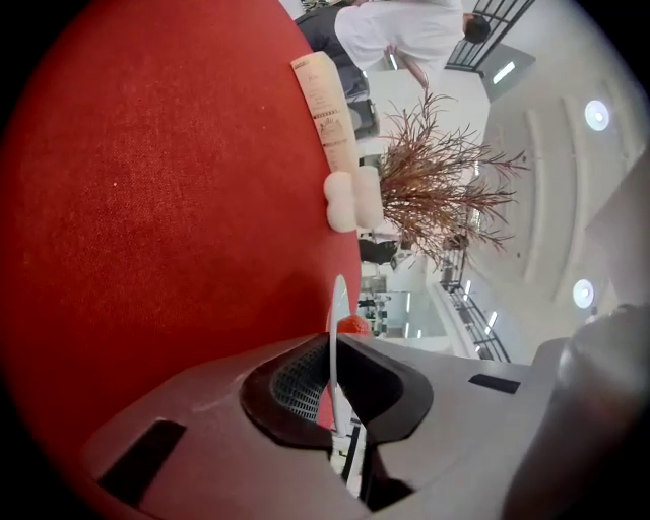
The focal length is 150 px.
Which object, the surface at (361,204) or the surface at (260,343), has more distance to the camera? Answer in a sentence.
From the camera's viewpoint, the farther of the surface at (361,204) and the surface at (260,343) is the surface at (361,204).
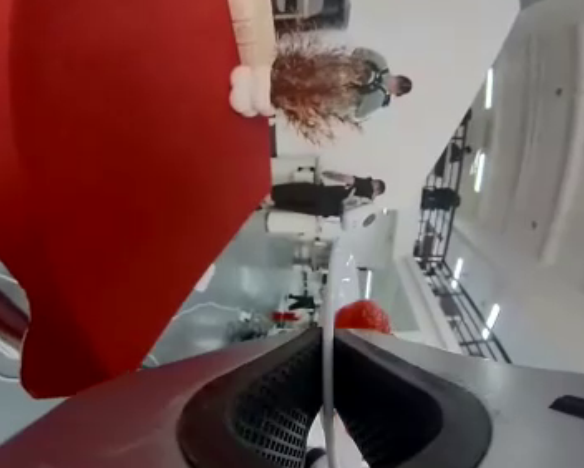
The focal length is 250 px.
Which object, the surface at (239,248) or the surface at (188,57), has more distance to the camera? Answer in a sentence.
From the camera's viewpoint, the farther of the surface at (239,248) and the surface at (188,57) is the surface at (239,248).
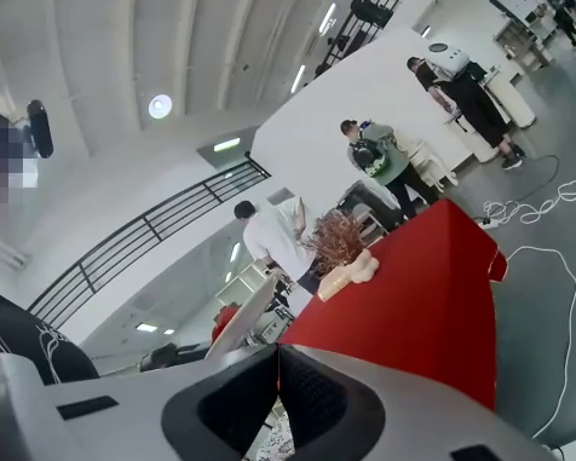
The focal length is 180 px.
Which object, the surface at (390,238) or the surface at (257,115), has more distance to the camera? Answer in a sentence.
From the camera's viewpoint, the farther of the surface at (390,238) and the surface at (257,115) is the surface at (257,115).
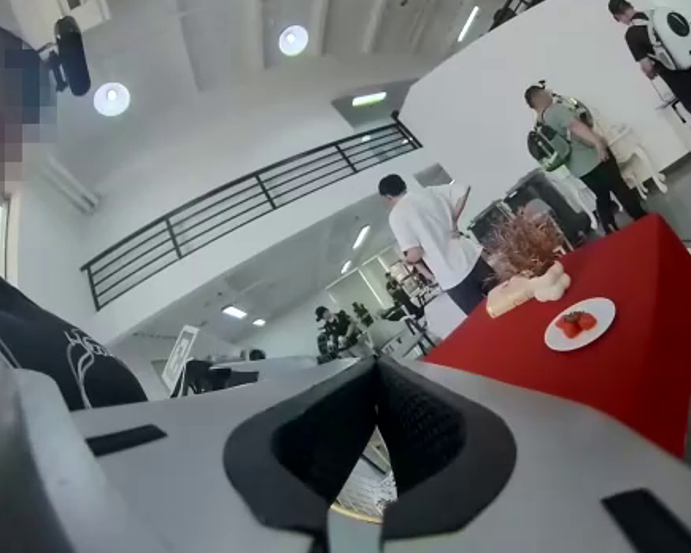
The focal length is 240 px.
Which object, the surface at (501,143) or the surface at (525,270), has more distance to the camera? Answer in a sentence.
From the camera's viewpoint, the farther of the surface at (501,143) and the surface at (525,270) is the surface at (501,143).
